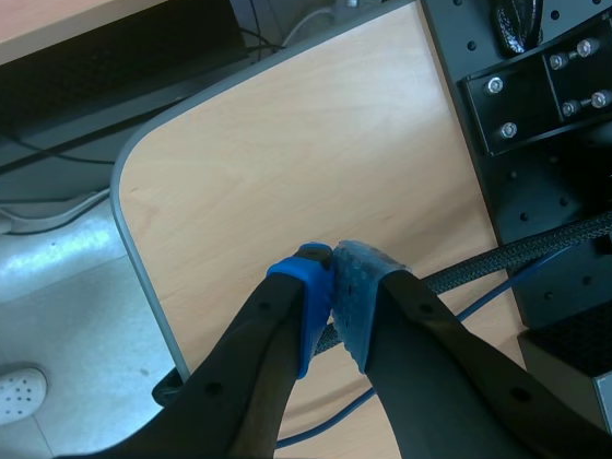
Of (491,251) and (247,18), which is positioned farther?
(247,18)

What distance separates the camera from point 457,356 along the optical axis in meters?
0.08

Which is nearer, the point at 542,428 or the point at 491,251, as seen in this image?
the point at 542,428

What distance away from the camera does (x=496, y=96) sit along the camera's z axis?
28.1 centimetres

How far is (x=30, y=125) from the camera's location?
0.43m

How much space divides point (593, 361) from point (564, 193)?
0.368 feet

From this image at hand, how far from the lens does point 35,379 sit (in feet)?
3.03

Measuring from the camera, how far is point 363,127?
0.29 meters

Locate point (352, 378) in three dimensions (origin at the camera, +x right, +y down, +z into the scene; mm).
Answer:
(33, 106, 302)

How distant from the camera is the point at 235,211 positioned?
28.5cm

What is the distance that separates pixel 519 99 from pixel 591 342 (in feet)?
0.52

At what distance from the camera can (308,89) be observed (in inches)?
11.18

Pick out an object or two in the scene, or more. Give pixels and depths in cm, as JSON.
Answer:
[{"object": "black mounting plate", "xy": [536, 74], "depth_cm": 27.9}]

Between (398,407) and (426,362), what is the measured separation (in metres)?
0.02

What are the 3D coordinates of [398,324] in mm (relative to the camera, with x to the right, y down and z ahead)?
(21, 21, 96)

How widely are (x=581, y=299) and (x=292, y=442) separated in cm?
22.7

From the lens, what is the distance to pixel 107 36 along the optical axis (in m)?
0.42
